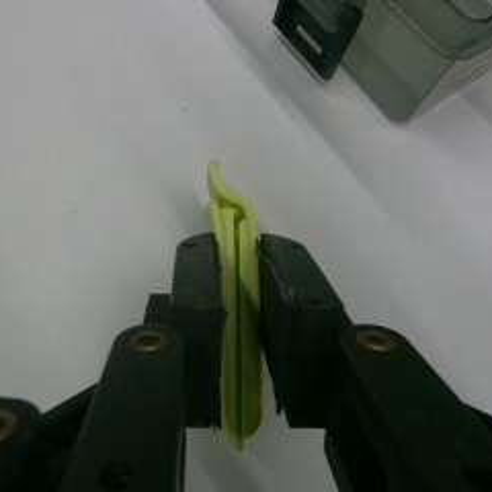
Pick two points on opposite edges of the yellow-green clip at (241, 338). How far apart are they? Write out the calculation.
True size ≈ 4.8 cm
Edges: (231, 190), (248, 437)
Size in pixels = √((248 - 231)² + (437 - 190)²) = 248 px
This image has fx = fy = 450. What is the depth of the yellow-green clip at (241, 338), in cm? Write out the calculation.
Depth = focal length × true size / size in pixels = 450 × 4.8 / 248 = 8.7 cm
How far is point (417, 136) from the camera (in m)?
0.136
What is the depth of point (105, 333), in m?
0.115
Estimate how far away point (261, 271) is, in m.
0.087
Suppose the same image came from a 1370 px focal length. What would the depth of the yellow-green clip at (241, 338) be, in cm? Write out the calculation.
Depth = focal length × true size / size in pixels = 1370 × 4.8 / 248 = 26.5 cm
